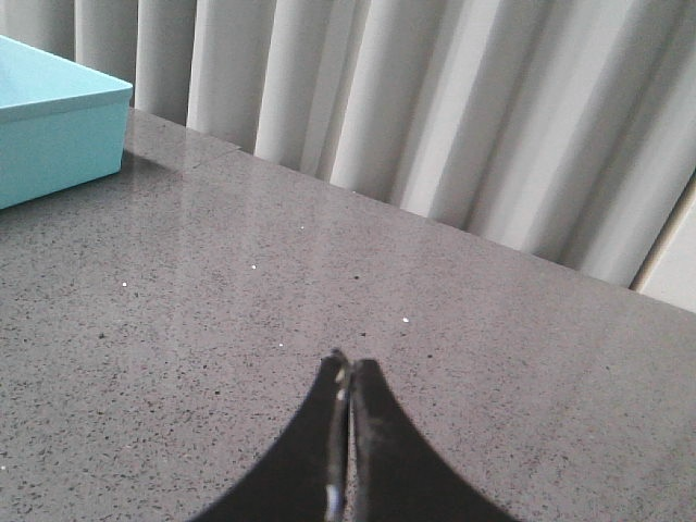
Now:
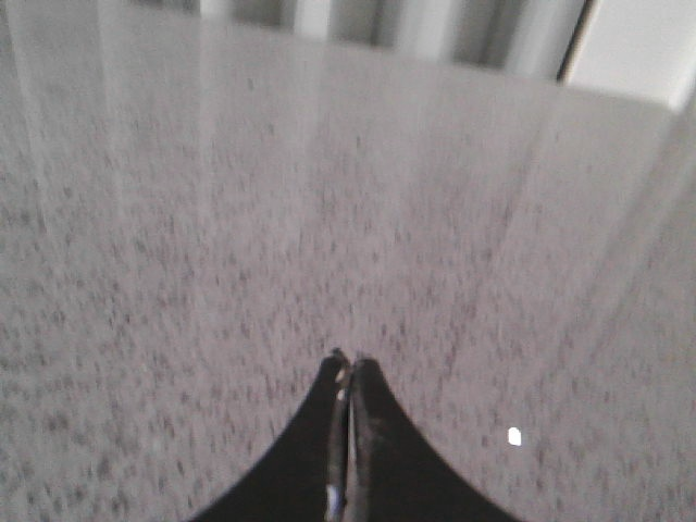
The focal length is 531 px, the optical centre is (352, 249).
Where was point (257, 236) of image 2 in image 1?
hidden
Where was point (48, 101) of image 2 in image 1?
[211, 297]
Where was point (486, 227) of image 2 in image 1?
[517, 476]
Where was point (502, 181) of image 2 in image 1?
[544, 421]
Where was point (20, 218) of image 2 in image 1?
[185, 421]
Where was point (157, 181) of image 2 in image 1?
[275, 393]
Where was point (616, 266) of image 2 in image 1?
out of view
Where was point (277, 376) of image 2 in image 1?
out of view
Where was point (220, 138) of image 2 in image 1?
[324, 347]
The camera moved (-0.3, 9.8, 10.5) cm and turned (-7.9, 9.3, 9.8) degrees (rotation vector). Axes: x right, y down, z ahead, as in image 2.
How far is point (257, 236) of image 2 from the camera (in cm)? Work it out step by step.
In image 1: hidden, so can't triangulate
Estimated depth ~ 24.6 cm
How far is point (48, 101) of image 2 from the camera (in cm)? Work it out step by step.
In image 1: (211, 297)
Lens distortion: small
Without the rotation = (211, 297) rotated by (7.9, -9.3, -9.8) degrees = (120, 257)
Parallax in y = 257 - 101 = 156 px
Pixels from centre = 257 - 249 = 8 px
Depth = (focal length * move down - pixels from centre * move ahead) / parallax = (531 * 9.8 - 8 * 10.5) / 156 = (5203.8 - 84) / 156 = 5119.8 / 156 = 32.8 cm
